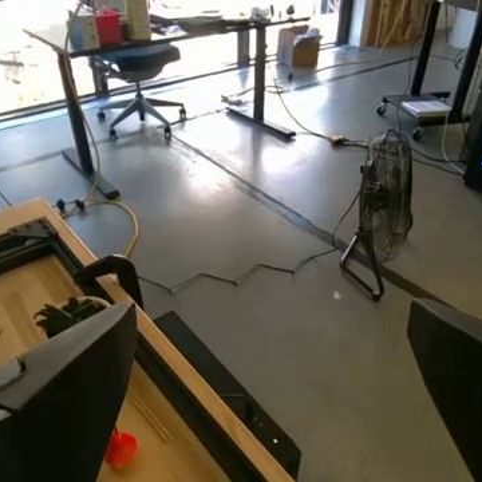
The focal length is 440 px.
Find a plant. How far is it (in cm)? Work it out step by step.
Position in the image: (60, 316)
Opposite edges: (39, 326), (93, 297)
Apparent size = sqrt((93 - 39)**2 + (326 - 297)**2) = 61 px
Real size ~ 6.1 cm
Distance = focal length * real size / apparent size = 440 * 6.1 / 61 = 44.0 cm
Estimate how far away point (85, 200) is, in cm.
244.7
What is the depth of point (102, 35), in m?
2.04
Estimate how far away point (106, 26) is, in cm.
203.6
